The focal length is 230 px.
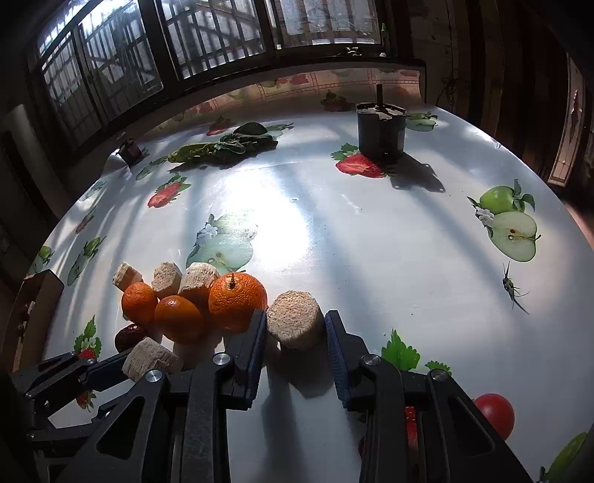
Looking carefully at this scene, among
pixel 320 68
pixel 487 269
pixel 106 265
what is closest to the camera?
pixel 487 269

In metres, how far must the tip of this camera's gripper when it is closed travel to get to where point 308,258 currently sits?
0.048

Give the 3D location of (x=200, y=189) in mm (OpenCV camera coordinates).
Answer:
(-116, -83, 259)

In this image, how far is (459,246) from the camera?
14.2cm

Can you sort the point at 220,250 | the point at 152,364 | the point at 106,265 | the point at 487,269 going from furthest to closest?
the point at 106,265, the point at 220,250, the point at 487,269, the point at 152,364

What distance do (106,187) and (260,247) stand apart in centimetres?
54.9

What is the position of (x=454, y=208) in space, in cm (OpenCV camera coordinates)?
(14.7, -4.4, 16.8)

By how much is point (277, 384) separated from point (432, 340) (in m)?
0.091

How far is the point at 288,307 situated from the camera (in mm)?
115

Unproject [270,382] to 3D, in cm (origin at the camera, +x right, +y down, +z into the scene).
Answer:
(-1.3, 6.9, 11.1)

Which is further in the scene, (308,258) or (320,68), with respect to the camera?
(320,68)

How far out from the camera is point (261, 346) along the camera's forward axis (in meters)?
0.096

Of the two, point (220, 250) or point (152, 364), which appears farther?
point (220, 250)

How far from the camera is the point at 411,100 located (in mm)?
362

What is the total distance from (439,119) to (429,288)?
0.335 m

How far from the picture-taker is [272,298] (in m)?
0.146

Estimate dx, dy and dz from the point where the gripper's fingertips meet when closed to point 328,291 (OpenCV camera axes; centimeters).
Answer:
(2.1, -1.5, 1.2)

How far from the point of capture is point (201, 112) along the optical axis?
1.502 feet

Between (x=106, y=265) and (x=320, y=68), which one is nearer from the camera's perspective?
(x=106, y=265)

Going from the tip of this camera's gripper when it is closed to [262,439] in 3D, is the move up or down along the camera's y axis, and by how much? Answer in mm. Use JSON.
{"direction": "down", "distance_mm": 59}

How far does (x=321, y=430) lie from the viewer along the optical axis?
0.293 ft

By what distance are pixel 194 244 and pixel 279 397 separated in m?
0.149

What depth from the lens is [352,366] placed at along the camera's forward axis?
0.075 m

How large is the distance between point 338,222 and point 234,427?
0.162m

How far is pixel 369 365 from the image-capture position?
0.074 meters

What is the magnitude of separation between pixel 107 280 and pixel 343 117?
1.422 ft

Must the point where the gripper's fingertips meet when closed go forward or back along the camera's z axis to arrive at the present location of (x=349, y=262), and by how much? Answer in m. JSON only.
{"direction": "forward", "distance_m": 0.024}
